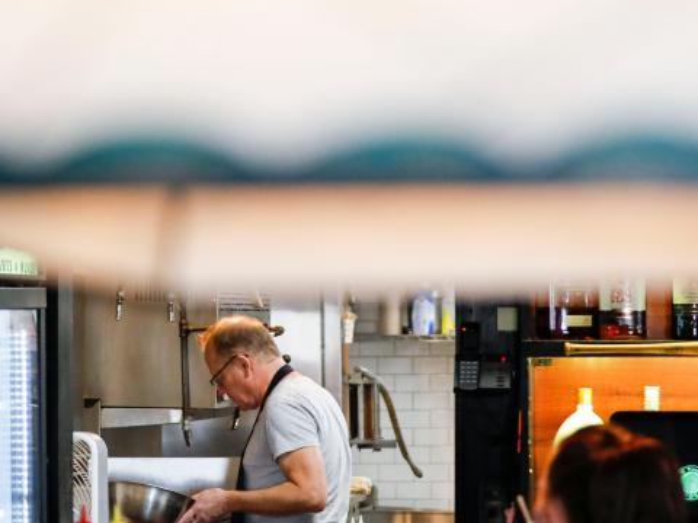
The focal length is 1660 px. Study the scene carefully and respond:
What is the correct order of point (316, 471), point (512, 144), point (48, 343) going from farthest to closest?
point (48, 343) > point (316, 471) > point (512, 144)

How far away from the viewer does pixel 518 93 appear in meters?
1.32

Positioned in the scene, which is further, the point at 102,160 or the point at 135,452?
the point at 135,452

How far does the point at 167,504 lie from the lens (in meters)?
7.08

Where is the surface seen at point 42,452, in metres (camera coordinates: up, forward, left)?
(-0.78, 6.69, 1.24)

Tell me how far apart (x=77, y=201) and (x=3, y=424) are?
539 centimetres

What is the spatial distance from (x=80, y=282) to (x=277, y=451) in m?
2.25

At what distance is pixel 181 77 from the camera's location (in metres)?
1.37

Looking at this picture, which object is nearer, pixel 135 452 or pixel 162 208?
pixel 162 208

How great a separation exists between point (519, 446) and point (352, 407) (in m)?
5.13

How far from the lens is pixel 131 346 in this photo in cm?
882

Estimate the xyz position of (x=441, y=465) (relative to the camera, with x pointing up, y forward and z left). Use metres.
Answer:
(-1.76, 14.42, -0.79)

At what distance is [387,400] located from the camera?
387 inches

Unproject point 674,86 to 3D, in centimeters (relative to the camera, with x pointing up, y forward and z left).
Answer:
(14, 131, -25)

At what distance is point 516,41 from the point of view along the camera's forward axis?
1338 millimetres

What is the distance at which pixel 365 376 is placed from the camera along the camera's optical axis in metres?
10.4

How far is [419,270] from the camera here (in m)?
1.47

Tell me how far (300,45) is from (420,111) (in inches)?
4.7

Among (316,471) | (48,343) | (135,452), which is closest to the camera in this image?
(316,471)

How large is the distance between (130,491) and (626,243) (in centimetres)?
600

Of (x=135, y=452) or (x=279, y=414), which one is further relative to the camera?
(x=135, y=452)

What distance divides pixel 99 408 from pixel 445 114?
7081mm

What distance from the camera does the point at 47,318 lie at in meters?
6.84
